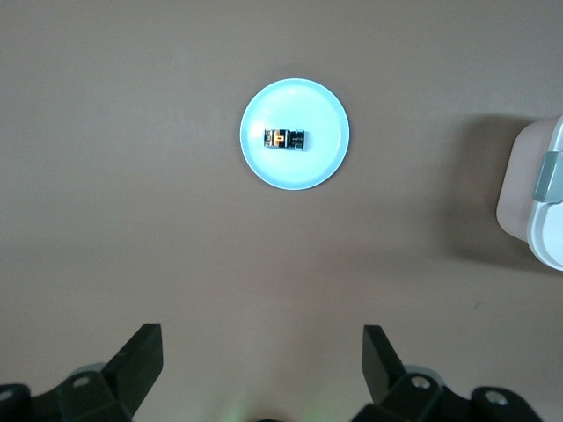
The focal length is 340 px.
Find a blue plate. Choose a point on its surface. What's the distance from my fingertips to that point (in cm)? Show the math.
Where the fingertips would meet: at (262, 343), depth ≈ 16.4 cm
Blue plate: at (294, 105), depth ≈ 58.1 cm
Forward = object depth − fingertip depth = 58.1 − 16.4 = 41.7 cm
Right of the fingertips ≈ 2.7 cm
Down from the fingertips ≈ -25.0 cm
Total distance = √(forward² + right² + down²) = √(41.7² + 2.7² + (-25.0)²) = 48.7 cm
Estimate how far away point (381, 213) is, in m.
0.61
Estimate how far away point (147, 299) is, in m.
0.67
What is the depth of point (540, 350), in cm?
63.0
